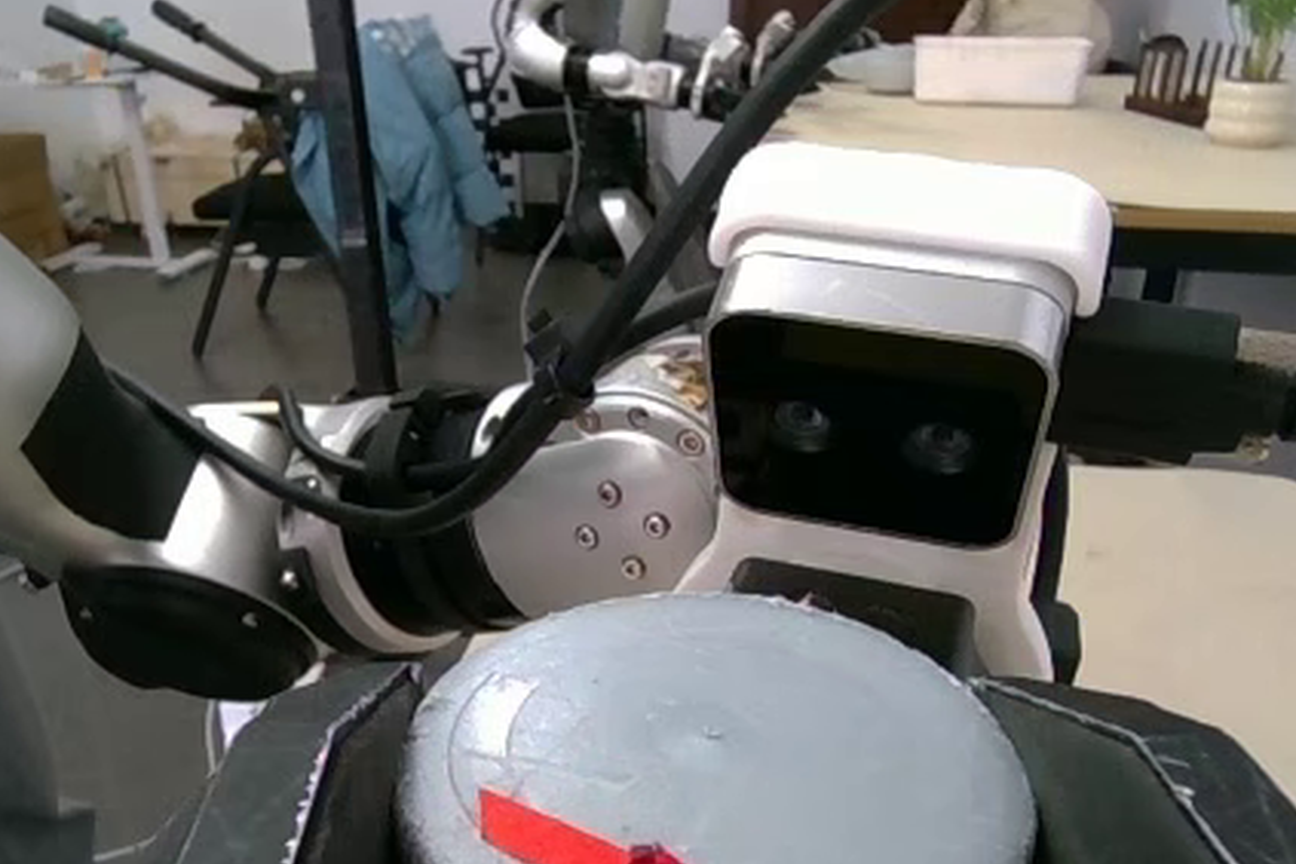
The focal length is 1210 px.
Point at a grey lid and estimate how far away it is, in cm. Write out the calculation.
Location: (844, 798)
Endpoints: (402, 831), (1030, 831)
Size in pixels = 1030 - 402 = 628 px
Actual size: about 4.3 cm
Distance from the camera = focal length * actual size / size in pixels = 1210 * 4.3 / 628 = 8.3 cm
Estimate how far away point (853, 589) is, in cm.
17.3
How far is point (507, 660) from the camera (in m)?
0.099
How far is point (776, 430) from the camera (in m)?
0.157
